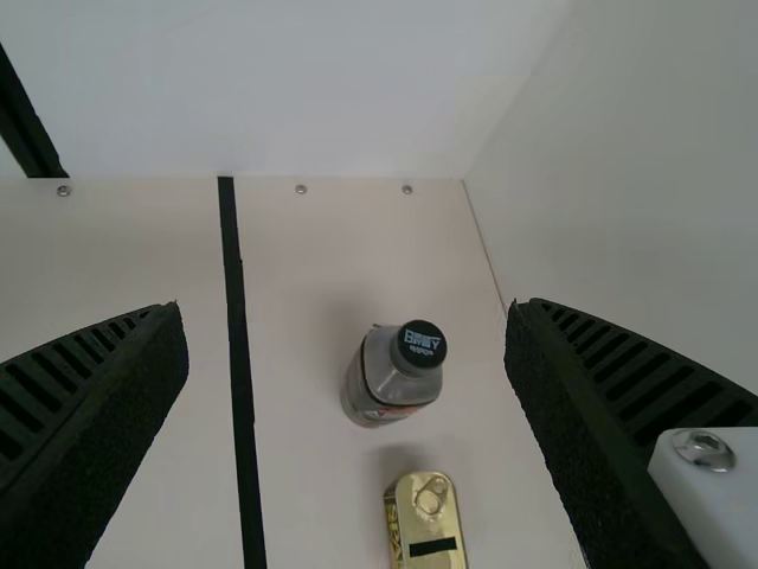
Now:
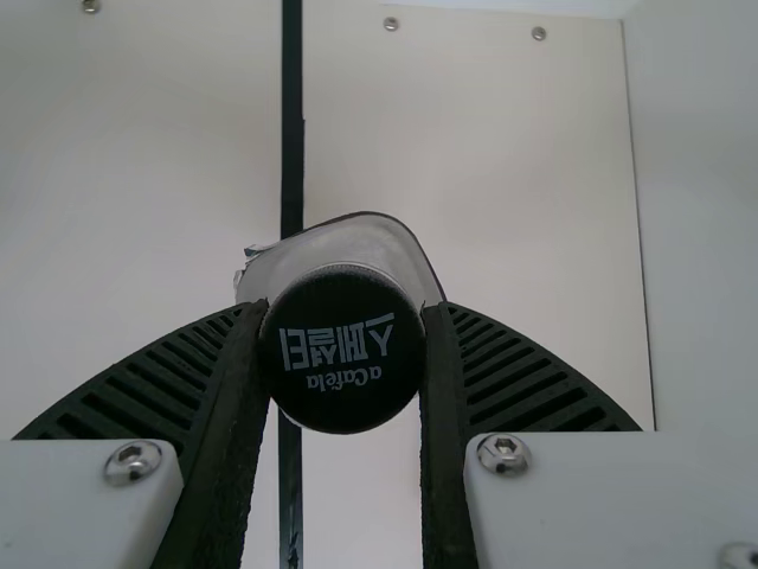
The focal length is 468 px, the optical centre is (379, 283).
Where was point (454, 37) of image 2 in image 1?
[348, 196]
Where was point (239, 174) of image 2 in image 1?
[191, 304]
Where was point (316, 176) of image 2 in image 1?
[254, 300]
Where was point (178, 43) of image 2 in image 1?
[136, 211]
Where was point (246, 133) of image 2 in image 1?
[195, 273]
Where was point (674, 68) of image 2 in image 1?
[498, 204]
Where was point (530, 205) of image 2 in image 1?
[421, 306]
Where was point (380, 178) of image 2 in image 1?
[305, 297]
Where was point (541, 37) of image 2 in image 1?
[409, 191]
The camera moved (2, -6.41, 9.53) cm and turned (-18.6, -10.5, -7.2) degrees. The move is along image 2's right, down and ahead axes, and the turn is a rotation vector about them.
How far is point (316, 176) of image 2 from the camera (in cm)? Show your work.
Match in image 1: (254, 300)
Lens distortion: small
With the camera's turn undone = (254, 300) rotated by (18.6, 10.5, 7.2) degrees = (348, 135)
Disparity in y = 135 - 176 = -41 px
Pixels from centre = 135 - 283 = -148 px
Depth = (focal length × move down - pixels from centre × move ahead) / disparity = (468 × (-6.41) - (-148) × 9.53) / (-41) = (-2999.88 - (-1410.44)) / (-41) = -1589.44 / (-41) = 38.8 cm
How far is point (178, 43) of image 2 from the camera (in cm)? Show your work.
Match in image 1: (136, 211)
Lens distortion: small
With the camera's turn undone = (136, 211) rotated by (18.6, 10.5, 7.2) degrees = (236, 26)
Disparity in x = 236 - 178 = 58 px
Pixels from centre = 236 - 379 = -143 px
Depth = (focal length × move right - pixels from centre × move ahead) / disparity = (468 × 2 - (-143) × 9.53) / 58 = (936 - (-1362.79)) / 58 = 2298.79 / 58 = 39.6 cm
